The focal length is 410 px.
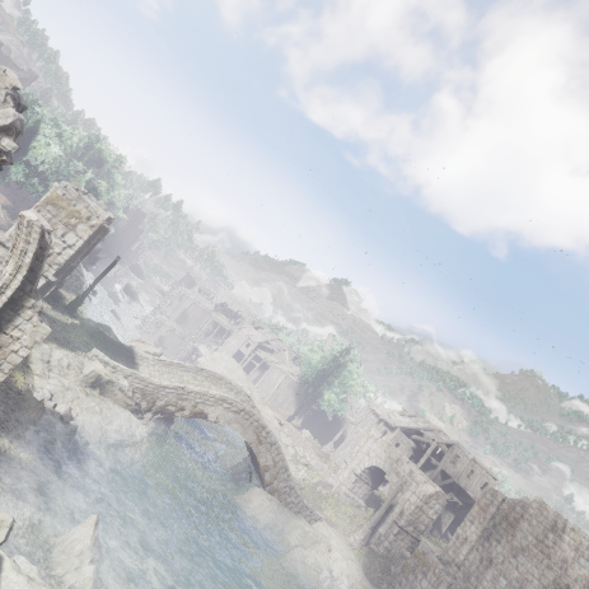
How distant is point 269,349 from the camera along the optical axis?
7662 cm

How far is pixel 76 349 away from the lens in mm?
21453

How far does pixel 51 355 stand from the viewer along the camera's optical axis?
18.9 meters

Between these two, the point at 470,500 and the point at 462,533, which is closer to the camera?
the point at 462,533

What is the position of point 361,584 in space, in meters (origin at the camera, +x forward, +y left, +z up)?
(26.51, -3.89, -17.14)

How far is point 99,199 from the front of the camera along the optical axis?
118ft

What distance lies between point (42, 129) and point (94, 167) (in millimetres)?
16151

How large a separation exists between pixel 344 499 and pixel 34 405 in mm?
28303

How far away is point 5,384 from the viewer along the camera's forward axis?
14517mm

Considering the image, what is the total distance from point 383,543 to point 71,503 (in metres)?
24.3

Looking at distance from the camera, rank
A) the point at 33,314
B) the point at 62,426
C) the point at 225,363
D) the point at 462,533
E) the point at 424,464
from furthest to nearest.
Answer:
the point at 225,363, the point at 424,464, the point at 462,533, the point at 62,426, the point at 33,314

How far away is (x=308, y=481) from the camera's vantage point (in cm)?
3643

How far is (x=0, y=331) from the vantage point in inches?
369

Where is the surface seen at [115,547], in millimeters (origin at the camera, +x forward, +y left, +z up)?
(15227, 6485, -8960)

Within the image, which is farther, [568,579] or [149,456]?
[568,579]

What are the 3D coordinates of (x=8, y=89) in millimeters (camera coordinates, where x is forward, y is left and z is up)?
(8245, 6338, 4528)

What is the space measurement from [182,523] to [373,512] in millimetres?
21117

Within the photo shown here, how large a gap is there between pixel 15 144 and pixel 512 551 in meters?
31.9

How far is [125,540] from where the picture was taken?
16060 millimetres

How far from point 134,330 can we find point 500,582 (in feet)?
134

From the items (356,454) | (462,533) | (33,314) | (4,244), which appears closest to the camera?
(33,314)

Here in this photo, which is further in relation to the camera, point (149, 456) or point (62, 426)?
point (149, 456)

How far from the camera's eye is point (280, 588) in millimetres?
21883
